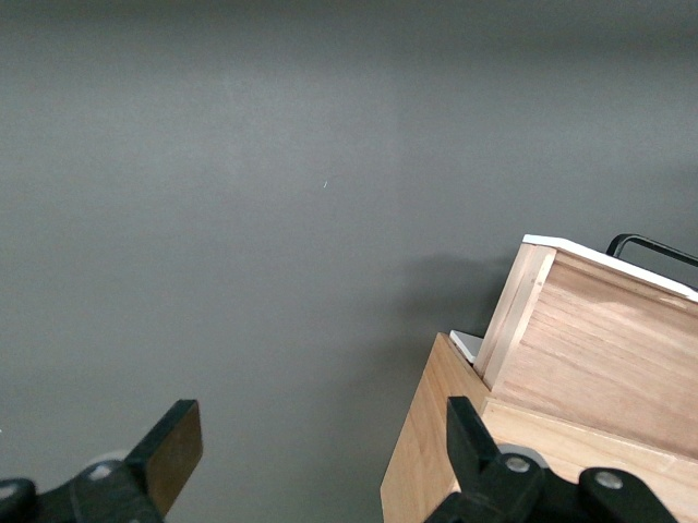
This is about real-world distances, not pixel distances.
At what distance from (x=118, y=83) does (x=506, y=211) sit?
0.53 m

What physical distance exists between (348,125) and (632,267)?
0.36 meters

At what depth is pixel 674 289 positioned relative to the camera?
1.294 feet

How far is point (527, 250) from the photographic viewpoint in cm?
44.8

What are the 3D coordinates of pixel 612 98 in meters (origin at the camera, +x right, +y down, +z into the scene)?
(0.338, -0.218, 0.544)

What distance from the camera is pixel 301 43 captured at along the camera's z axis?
52.9 centimetres

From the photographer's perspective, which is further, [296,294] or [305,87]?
[296,294]

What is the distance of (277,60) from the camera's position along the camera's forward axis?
53.2 cm

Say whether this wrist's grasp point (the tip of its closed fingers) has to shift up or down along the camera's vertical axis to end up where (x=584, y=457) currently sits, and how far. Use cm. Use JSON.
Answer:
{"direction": "down", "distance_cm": 11.7}

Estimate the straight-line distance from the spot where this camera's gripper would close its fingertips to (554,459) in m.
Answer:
0.33

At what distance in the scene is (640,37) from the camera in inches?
20.97

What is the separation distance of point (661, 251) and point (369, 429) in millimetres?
429

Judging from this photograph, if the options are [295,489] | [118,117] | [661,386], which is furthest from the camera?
[295,489]

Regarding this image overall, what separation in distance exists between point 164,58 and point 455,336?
0.52 meters

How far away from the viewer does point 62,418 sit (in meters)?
0.60

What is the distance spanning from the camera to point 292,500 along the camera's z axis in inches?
24.86

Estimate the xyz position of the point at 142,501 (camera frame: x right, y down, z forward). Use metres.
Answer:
(-0.046, 0.051, 0.091)

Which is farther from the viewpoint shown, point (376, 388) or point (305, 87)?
point (376, 388)

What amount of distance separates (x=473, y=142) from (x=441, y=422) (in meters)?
0.35

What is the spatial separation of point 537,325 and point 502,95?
0.30 metres

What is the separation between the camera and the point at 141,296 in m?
0.58

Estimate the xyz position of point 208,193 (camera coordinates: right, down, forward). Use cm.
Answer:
(-18.9, -9.6, 55.7)

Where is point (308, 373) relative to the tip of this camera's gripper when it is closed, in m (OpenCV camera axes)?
(-0.052, 0.090, 0.435)

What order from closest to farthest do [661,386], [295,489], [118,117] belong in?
[661,386], [118,117], [295,489]

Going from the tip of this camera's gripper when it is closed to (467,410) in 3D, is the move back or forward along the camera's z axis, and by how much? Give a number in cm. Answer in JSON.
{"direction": "back", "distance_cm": 2.8}

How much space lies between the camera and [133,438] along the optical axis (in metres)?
0.61

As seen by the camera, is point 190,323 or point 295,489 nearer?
point 190,323
